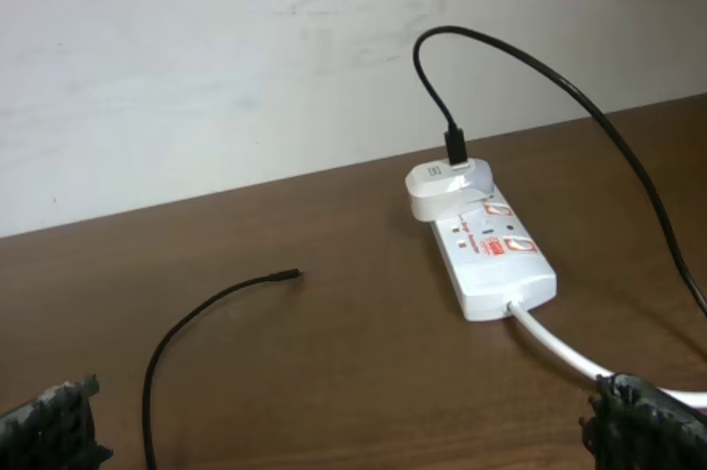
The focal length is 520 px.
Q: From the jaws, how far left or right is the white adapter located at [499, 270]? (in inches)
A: 4.0 right
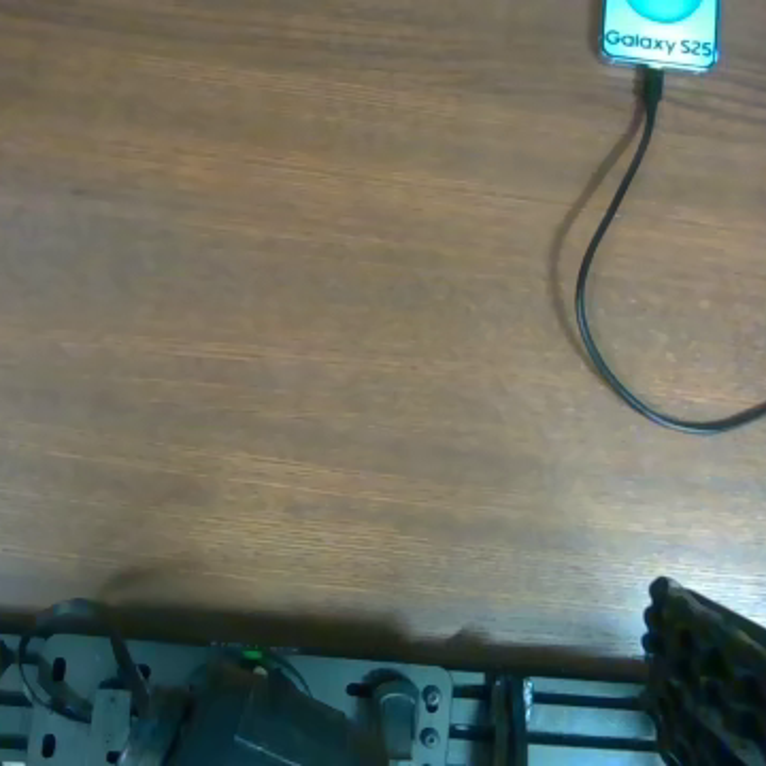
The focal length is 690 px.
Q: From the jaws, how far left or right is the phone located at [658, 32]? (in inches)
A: 7.6 right
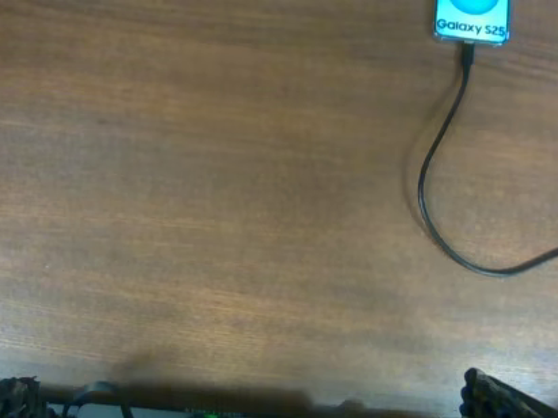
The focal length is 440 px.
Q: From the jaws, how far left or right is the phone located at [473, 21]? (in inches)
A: 7.7 right
